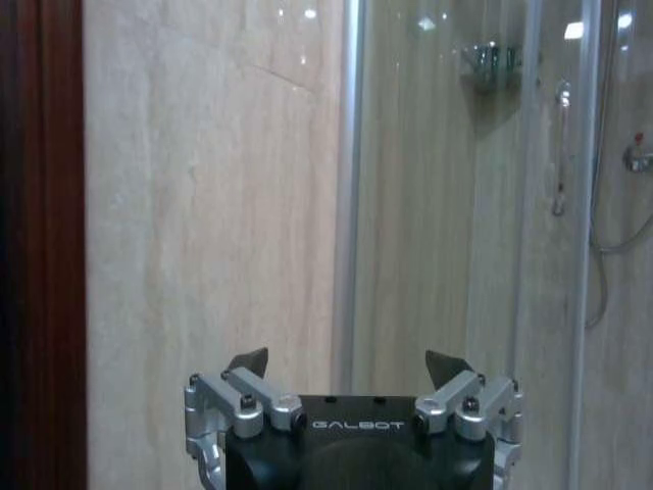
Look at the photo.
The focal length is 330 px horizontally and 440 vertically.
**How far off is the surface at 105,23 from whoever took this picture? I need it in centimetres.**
Its depth is about 44.7 centimetres.

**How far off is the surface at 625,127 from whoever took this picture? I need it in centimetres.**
Its depth is about 107.2 centimetres.

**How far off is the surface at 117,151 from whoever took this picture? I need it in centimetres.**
Its depth is about 46.5 centimetres.

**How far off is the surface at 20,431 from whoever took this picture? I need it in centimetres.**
Its depth is about 40.0 centimetres.

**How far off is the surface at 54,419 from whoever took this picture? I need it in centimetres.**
Its depth is about 41.9 centimetres.

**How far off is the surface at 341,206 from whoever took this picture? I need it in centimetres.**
Its depth is about 77.9 centimetres.

